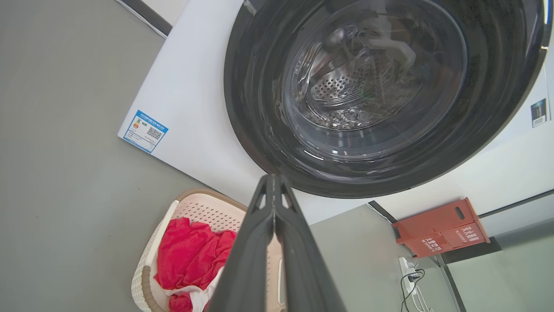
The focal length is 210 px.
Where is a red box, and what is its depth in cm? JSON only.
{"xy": [443, 230], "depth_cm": 108.3}
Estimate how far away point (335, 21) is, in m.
0.280
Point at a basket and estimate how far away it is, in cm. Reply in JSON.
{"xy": [201, 205], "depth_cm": 41.9}
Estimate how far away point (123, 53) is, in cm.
54.4
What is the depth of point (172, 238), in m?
0.405
